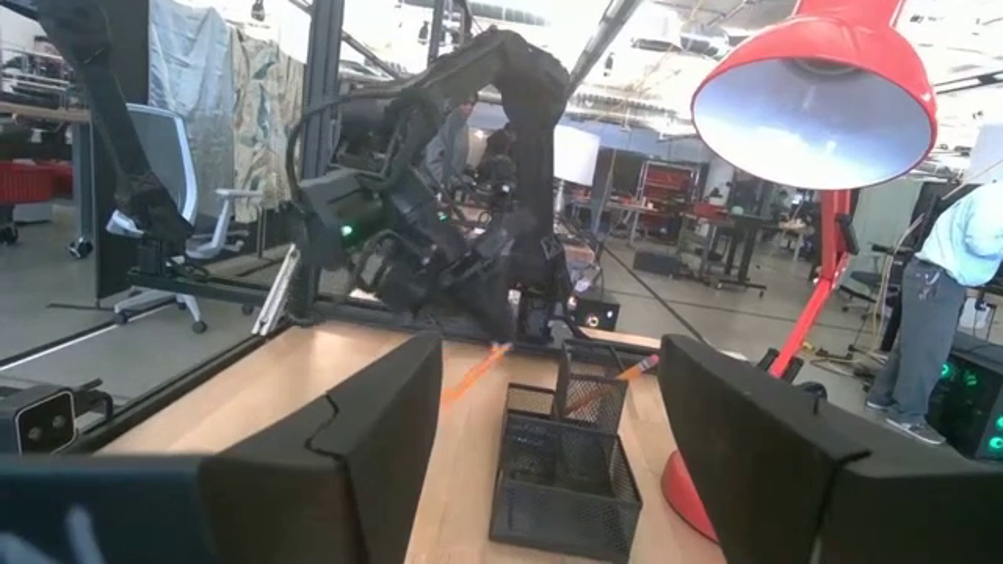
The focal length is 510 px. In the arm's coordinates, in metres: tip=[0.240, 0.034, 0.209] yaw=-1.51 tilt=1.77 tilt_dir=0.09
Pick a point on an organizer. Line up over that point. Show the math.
Organizer: pixel (566, 508)
Where the gripper would land: below the image
Gap right in the image: about 0.070 m
Gap up in the image: about 0.243 m
Image right, in the arm's axes = (cos(yaw), sin(yaw)) = (cos(-1.51), sin(-1.51)) = (0.061, -0.998)
Image up, in the arm's axes = (-sin(yaw), cos(yaw)) = (0.998, 0.061)
Move = gap right * image right + gap up * image up = 0.070 * (0.061, -0.998) + 0.243 * (0.998, 0.061) = (0.247, -0.055) m
Target = tip + move = (0.240, 0.034) + (0.247, -0.055) = (0.487, -0.021) m
Length of the move = sqrt(0.247^2 + (-0.055)^2) = 0.253 m
Lined up to begin with (within 0.02 m)? 0.253 >= 0.02, so no
